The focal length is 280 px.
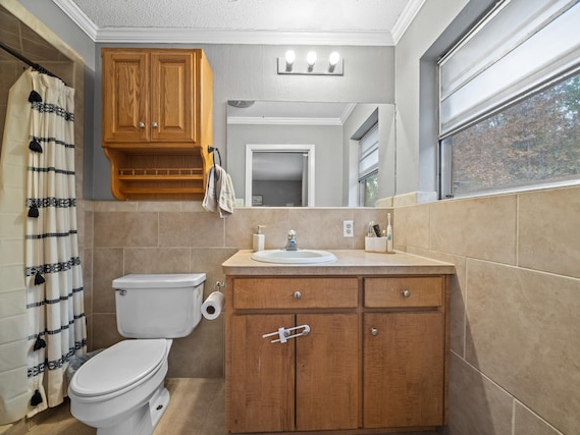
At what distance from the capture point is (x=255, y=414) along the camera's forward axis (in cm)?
129

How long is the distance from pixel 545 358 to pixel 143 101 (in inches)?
88.3

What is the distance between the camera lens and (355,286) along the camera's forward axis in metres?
1.29

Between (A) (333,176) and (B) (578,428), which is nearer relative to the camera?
(B) (578,428)

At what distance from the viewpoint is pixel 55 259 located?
1.55 meters

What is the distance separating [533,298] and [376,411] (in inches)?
33.4

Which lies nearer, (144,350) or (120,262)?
(144,350)

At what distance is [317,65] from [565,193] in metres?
1.68

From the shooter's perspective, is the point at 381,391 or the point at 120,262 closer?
the point at 381,391

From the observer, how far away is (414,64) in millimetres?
1737

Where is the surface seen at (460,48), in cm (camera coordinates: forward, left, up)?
(148, -93, 92)

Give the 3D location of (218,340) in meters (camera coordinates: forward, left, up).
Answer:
(1.96, 0.49, -0.86)

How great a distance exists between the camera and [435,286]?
130 cm

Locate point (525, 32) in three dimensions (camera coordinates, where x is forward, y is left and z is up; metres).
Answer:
(1.09, -0.94, 0.74)

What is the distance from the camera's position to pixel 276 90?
199cm

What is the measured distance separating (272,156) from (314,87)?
581mm

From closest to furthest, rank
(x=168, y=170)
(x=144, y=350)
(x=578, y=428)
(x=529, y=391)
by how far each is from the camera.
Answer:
(x=578, y=428) → (x=529, y=391) → (x=144, y=350) → (x=168, y=170)

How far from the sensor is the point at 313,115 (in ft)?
6.52

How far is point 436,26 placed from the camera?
150 cm

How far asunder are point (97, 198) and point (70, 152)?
378mm

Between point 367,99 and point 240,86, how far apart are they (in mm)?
916

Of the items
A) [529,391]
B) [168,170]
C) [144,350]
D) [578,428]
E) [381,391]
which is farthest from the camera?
[168,170]

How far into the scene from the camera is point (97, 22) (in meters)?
1.92
